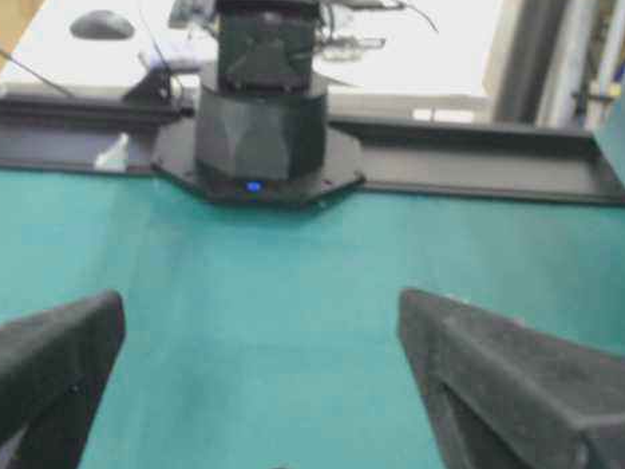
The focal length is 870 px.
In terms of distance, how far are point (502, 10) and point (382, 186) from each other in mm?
2315

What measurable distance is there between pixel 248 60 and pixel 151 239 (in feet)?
0.595

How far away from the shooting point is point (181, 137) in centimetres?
87.5

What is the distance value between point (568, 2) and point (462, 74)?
171.0 cm

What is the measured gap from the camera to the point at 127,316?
621 mm

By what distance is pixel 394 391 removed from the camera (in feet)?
1.898

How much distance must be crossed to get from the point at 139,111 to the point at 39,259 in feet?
0.993

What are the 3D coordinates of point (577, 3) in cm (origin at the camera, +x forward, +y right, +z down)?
(285.9, 84.4, -73.5)

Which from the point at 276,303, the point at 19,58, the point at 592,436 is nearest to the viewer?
the point at 592,436

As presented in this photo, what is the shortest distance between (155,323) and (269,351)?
0.086 meters

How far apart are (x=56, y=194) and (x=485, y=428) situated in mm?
701

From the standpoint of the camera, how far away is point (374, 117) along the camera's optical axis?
99.3 cm

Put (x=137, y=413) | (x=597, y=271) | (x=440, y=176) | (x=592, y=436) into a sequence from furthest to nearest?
1. (x=440, y=176)
2. (x=597, y=271)
3. (x=137, y=413)
4. (x=592, y=436)

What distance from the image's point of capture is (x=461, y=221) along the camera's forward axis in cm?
81.7

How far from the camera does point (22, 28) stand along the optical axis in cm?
215.9

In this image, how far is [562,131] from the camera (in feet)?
3.295

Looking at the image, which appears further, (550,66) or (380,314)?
(550,66)

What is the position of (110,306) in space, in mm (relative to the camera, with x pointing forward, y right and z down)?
(145, -34, 12)

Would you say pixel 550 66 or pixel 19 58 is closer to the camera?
pixel 19 58

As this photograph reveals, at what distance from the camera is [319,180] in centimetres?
81.4

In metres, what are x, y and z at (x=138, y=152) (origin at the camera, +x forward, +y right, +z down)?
(0.866, -0.174, -0.082)

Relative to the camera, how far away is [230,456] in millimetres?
507

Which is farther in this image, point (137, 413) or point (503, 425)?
point (137, 413)
